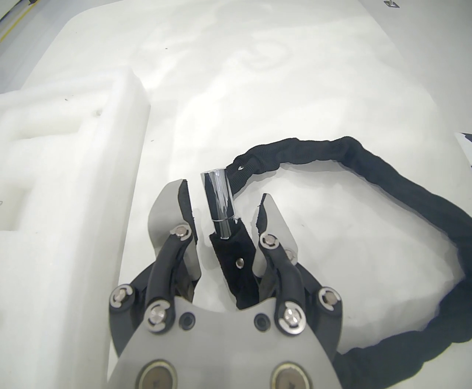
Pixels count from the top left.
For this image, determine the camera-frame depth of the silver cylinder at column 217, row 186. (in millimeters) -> 114 millimeters.
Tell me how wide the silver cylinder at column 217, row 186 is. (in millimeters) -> 16 millimeters.
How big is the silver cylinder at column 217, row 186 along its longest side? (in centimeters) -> 4.5 centimeters.
